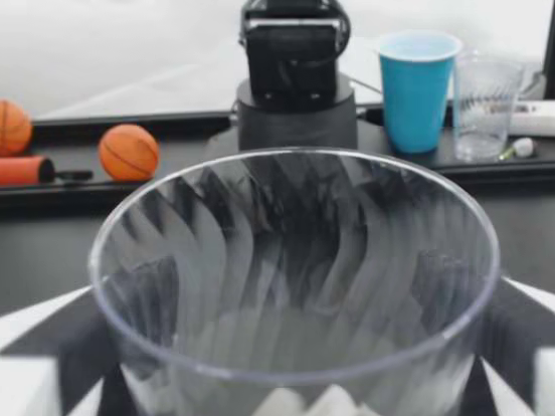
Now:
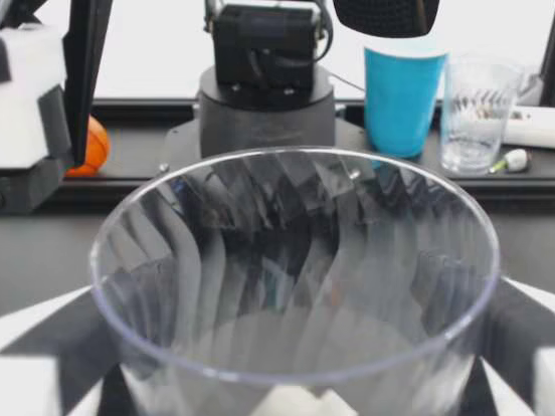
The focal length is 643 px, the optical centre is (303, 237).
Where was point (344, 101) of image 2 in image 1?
[365, 106]
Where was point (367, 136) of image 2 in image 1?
[386, 133]
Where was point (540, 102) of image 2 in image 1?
[544, 96]
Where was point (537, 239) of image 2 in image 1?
[543, 215]
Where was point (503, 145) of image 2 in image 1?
[510, 136]
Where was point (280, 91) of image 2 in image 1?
[307, 96]
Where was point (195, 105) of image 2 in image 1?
[232, 116]
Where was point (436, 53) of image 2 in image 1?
[445, 56]
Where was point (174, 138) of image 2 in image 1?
[214, 144]
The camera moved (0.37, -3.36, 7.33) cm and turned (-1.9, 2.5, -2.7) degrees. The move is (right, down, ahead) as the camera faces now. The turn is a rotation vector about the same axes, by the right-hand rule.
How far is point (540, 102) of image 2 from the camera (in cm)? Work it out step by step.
Match in image 1: (544, 96)
Lens distortion: small
Corrected for the turn = (544, 96) rotated by (1.9, -2.5, 2.7) degrees = (521, 87)
Shift in x = 521 − 540 = -19 px
Pixels from centre = 521 − 303 = 218 px
Depth = (focal length × move right − pixels from centre × move ahead) / shift = (643 × 0.37 − 218 × 7.33) / (-19) = (237.91 − 1597.94) / (-19) = -1360.03 / (-19) = 71.6 cm
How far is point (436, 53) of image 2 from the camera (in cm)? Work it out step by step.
Match in image 1: (445, 56)
Lens distortion: small
Corrected for the turn = (445, 56) rotated by (1.9, -2.5, 2.7) degrees = (426, 41)
Shift in y = 41 − 53 = -12 px
Pixels from centre = 41 − 237 = -196 px
Depth = (focal length × move down − pixels from centre × move ahead) / shift = (643 × (-3.36) − (-196) × 7.33) / (-12) = (-2160.48 − (-1436.68)) / (-12) = -723.8 / (-12) = 60.3 cm
